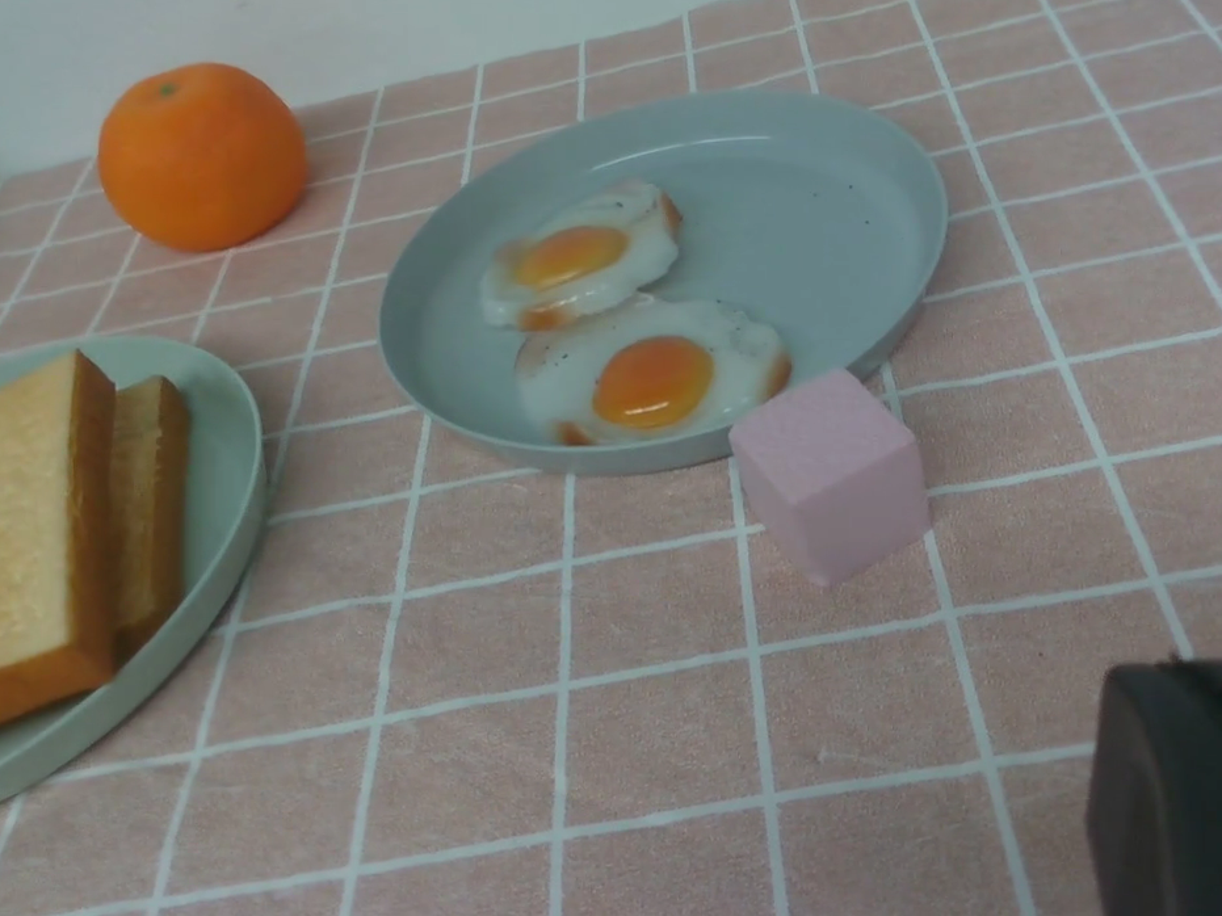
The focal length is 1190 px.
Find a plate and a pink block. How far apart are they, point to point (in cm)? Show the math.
Plate: pixel (801, 179), depth ≈ 42.5 cm
Pink block: pixel (823, 448), depth ≈ 28.3 cm
Offset across the image ≈ 9.8 cm
Depth offset = 42.5 − 28.3 = 14.2 cm
Distance = √(offset across the image² + depth offset²) = √(9.8² + 14.2²) = 17.3 cm
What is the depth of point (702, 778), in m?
0.27
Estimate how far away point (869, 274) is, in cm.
37.6
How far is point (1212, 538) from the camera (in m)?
0.28
